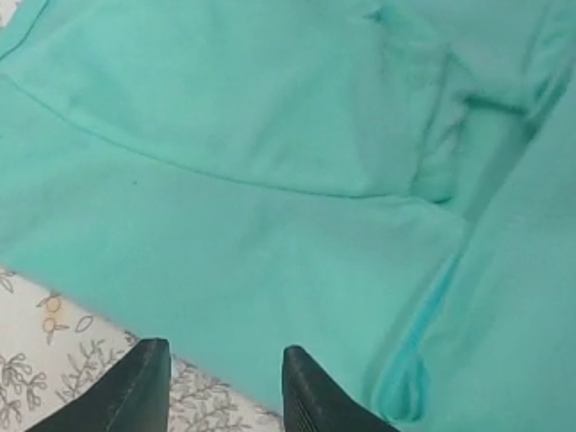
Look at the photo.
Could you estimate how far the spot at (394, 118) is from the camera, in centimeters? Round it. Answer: Approximately 28 cm
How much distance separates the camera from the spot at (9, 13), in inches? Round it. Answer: Approximately 13 in
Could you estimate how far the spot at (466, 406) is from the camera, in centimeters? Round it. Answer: Approximately 25 cm
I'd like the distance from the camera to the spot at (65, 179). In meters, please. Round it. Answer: Approximately 0.31 m
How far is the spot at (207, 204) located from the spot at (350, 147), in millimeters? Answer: Approximately 62 mm
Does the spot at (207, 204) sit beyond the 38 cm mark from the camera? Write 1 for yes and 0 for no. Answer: 0
